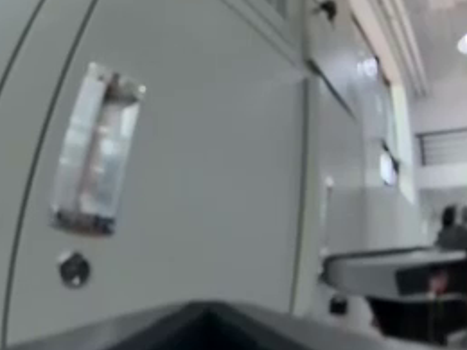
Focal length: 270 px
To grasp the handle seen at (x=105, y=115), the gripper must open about 4.2 cm.
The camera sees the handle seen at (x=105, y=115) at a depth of 17.6 cm.
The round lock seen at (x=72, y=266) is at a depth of 15.3 cm.
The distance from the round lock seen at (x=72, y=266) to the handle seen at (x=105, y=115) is 10.0 cm.
